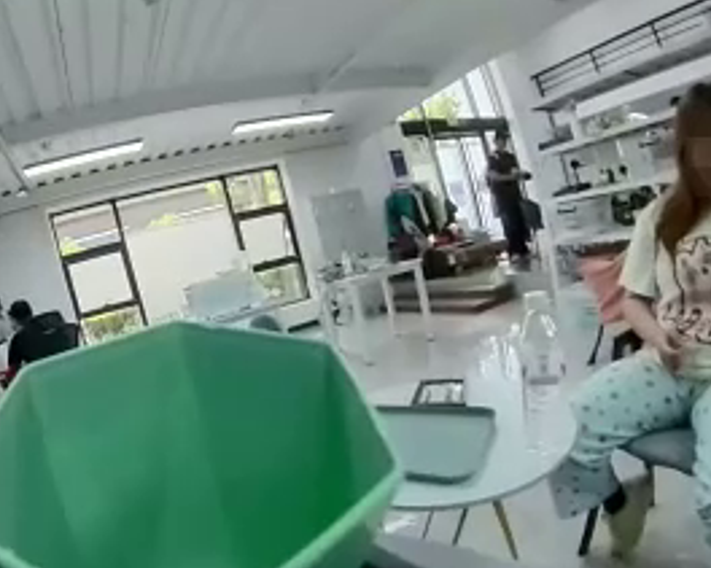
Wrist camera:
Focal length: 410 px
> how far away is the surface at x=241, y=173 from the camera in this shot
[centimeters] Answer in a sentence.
The surface at x=241, y=173 sits 496.7 cm from the camera.
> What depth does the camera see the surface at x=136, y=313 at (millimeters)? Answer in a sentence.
The surface at x=136, y=313 lies at roughly 4284 mm from the camera.
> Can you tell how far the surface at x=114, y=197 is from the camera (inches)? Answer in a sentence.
The z-distance from the camera to the surface at x=114, y=197 is 164.3 in.
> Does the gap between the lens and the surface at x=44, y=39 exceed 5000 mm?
No
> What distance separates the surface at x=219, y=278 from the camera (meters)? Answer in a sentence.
The distance between the lens and the surface at x=219, y=278 is 2.536 m.
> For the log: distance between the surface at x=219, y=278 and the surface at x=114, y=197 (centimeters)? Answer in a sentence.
The distance separating the surface at x=219, y=278 and the surface at x=114, y=197 is roughly 269.6 cm.
